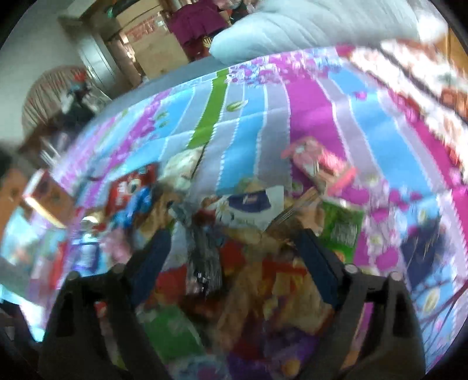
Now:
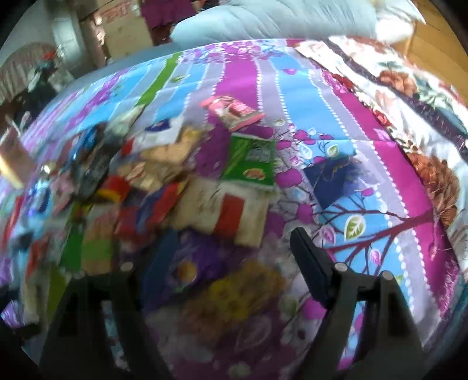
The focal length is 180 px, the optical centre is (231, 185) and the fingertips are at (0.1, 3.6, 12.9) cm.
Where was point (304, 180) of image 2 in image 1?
[400, 259]
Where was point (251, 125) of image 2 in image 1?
[347, 187]
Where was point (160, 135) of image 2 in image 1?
[259, 219]
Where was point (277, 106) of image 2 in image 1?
[364, 154]
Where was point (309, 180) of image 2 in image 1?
[404, 259]
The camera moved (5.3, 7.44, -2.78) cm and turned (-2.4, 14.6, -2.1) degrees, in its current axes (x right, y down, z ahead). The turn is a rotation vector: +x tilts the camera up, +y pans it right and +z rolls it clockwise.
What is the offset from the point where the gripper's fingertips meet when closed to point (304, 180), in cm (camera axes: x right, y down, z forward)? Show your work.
Match in image 1: (400, 259)
Lens distortion: too large to triangulate
Depth by eye ≈ 16.4 cm
Right of the camera ≈ 7.1 cm
Down from the camera ≈ -0.5 cm
From the fingertips = (right, down, depth) - fingertips = (7.1, -0.5, 16.4) - (0.1, 3.6, 12.9) = (7.0, -4.1, 3.5) cm
Would closing now pinch that exact spot? no
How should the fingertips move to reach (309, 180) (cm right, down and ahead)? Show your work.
Match in image 1: (404, 259)
Lens distortion: too large to triangulate
Depth by eye ≈ 16.3 cm
Right of the camera ≈ 7.6 cm
Down from the camera ≈ -0.5 cm
From the fingertips = (right, down, depth) - fingertips = (7.6, -0.5, 16.3) - (0.1, 3.6, 12.9) = (7.5, -4.1, 3.4) cm
Would closing now pinch that exact spot? no
